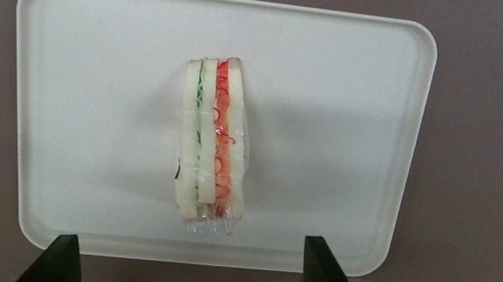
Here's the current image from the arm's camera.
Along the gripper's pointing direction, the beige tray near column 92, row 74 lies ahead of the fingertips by 20.2 centimeters.
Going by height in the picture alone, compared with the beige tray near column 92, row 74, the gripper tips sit lower.
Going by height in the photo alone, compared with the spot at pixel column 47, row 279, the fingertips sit higher.
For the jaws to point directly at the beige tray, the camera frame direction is up.
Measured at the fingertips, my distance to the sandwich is 14.3 centimeters.
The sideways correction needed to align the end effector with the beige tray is 10.8 centimeters to the left.
